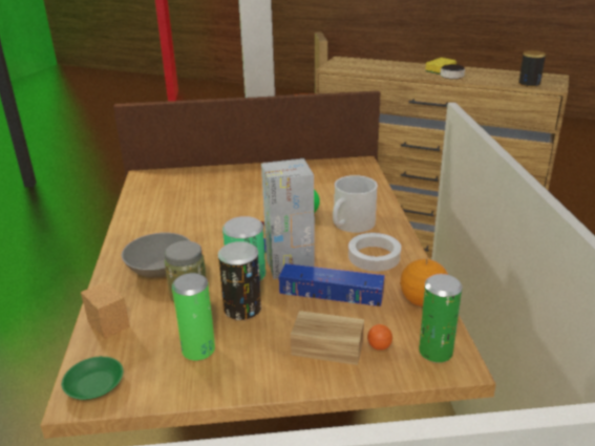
The distance from the camera to the spot at pixel (559, 363) is 109.6 cm.
A straight line from the spot at pixel (415, 310) to the ball at (380, 337) would be 13.5 cm long.
In camera coordinates, the spot at pixel (245, 387) has a depth of 89.0 cm.
